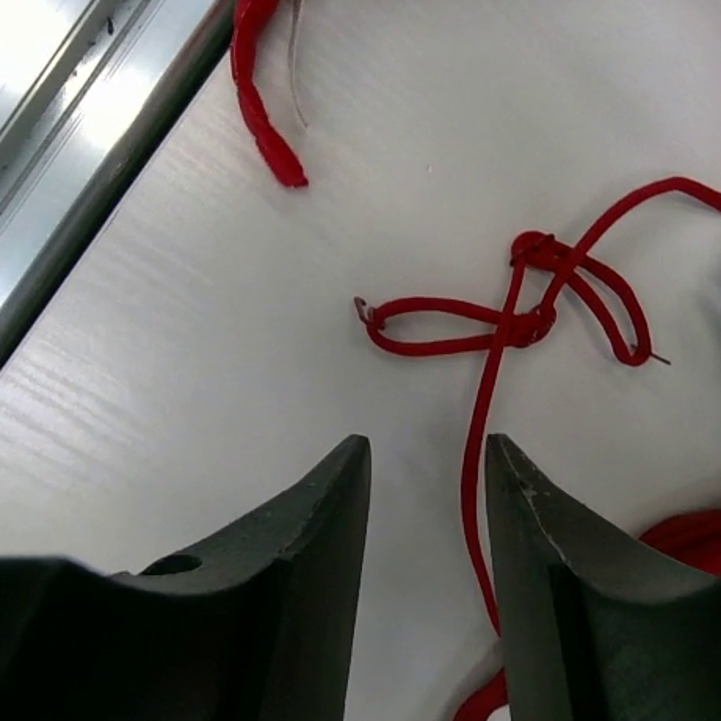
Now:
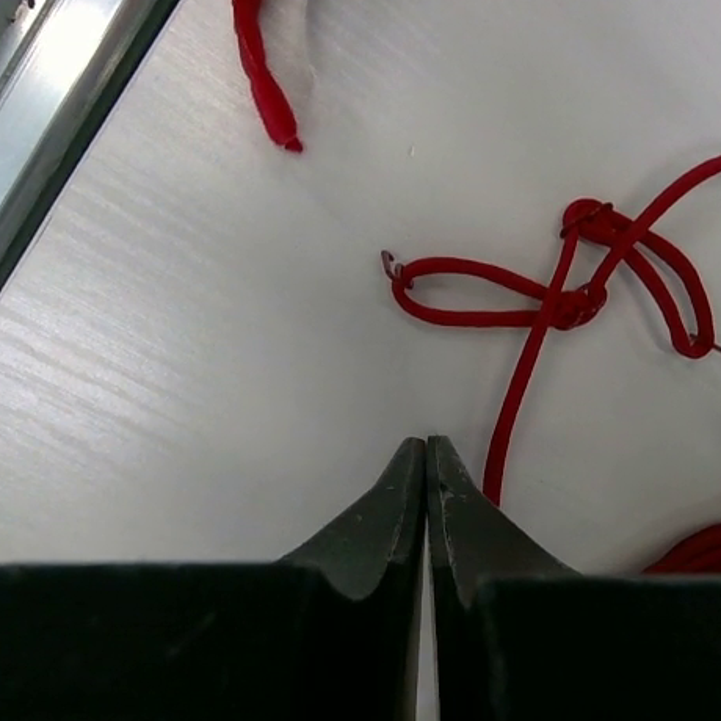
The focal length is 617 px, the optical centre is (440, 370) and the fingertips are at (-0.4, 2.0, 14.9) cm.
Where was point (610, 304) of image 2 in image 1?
[559, 322]
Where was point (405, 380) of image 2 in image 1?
[381, 404]
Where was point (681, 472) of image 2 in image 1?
[630, 469]
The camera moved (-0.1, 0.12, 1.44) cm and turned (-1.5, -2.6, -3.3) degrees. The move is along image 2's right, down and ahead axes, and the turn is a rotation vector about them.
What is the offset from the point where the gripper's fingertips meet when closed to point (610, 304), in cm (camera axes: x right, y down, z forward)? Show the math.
In image 1: (559, 322)
Lens distortion: small
With the camera's turn undone = (559, 322) rotated by (1.5, 2.6, 3.3) degrees = (592, 313)
Disparity in x = 592 − 610 = -18 px
Pixels from centre = 592 − 440 = 152 px
Depth = (focal length × move right − pixels from centre × move ahead) ÷ disparity = (617 × (-0.1) − 152 × 1.44) ÷ (-18) = (-61.7 − 218.88) ÷ (-18) = -280.58 ÷ (-18) = 15.6 cm
Right of the camera = (x − centre x) × depth ÷ focal length = (610 − 440) × 15.6 ÷ 617 = 4.3 cm
Down from the camera = (y − centre y) × depth ÷ focal length = (304 − 370) × 15.6 ÷ 617 = -1.7 cm
Offset = (right, down, depth) − fingertips = (4.3, -1.7, 15.6) − (-0.4, 2.0, 14.9) = (4.7, -3.7, 0.7) cm
Is that point where the fingertips would close? no
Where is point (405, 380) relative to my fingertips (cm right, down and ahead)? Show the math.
In image 1: (381, 404)
Lens distortion: small
With the camera's turn undone = (381, 404) rotated by (1.5, 2.6, 3.3) degrees = (408, 385)
Disparity in y = 385 − 380 = 5 px, too small to triangulate
Estimated depth ≈ 14.7 cm
Right of the camera = (x − centre x) × depth ÷ focal length = (405 − 440) × 14.7 ÷ 617 = -0.8 cm
Down from the camera = (y − centre y) × depth ÷ focal length = (380 − 370) × 14.7 ÷ 617 = 0.2 cm
Offset = (right, down, depth) − fingertips = (-0.8, 0.2, 14.7) − (-0.4, 2.0, 14.9) = (-0.4, -1.8, -0.2) cm
Is that point where the fingertips would close? maybe
